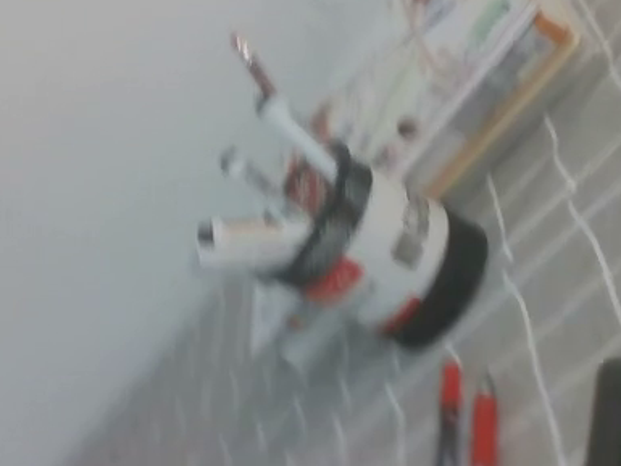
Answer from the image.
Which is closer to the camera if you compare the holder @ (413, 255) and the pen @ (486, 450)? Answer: Looking at the holder @ (413, 255) and the pen @ (486, 450), the camera sits closer to the pen.
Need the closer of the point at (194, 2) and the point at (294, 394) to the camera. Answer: Of the point at (194, 2) and the point at (294, 394), nearest the camera position is the point at (294, 394).
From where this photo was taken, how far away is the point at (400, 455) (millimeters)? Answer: The point at (400, 455) sits 500 mm from the camera.
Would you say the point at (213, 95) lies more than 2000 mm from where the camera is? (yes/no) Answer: No.
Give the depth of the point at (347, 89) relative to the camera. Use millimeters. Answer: The picture puts the point at (347, 89) at a depth of 696 mm.
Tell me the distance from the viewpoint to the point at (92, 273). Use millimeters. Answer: The depth of the point at (92, 273) is 927 mm.
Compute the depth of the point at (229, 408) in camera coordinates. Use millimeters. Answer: The depth of the point at (229, 408) is 757 mm.
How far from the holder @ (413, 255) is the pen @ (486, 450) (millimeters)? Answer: The vector from the pen @ (486, 450) to the holder @ (413, 255) has a length of 117 mm.
